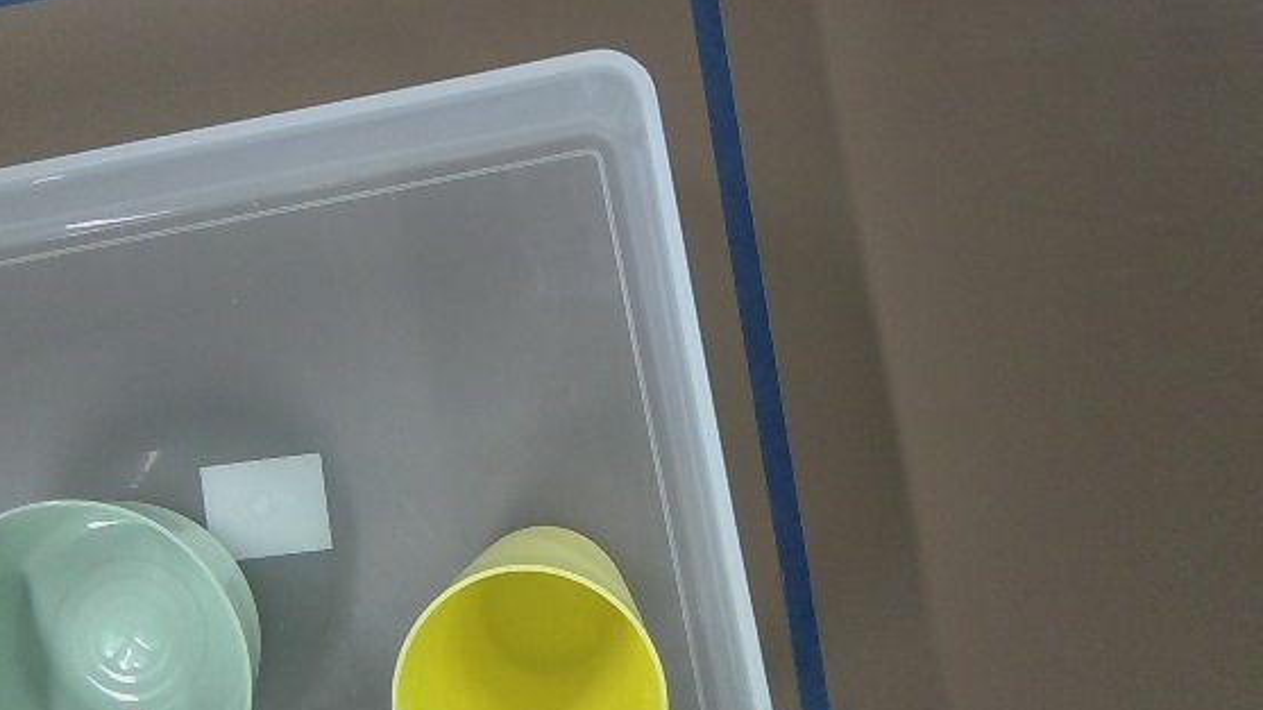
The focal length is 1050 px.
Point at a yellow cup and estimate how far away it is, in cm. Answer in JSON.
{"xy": [529, 661], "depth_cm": 37.0}
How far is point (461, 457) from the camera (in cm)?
38.4
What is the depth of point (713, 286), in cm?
38.0
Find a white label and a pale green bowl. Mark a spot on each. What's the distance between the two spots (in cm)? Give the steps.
White label: pixel (266, 500), depth ~ 38.8 cm
Pale green bowl: pixel (73, 661), depth ~ 38.7 cm
Difference in the image plane ~ 9.2 cm
Depth difference = 38.8 - 38.7 = 0.1 cm
Distance = sqrt(difference in the image plane**2 + depth difference**2) = sqrt(9.2**2 + 0.1**2) = 9.2 cm
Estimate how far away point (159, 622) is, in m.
0.387
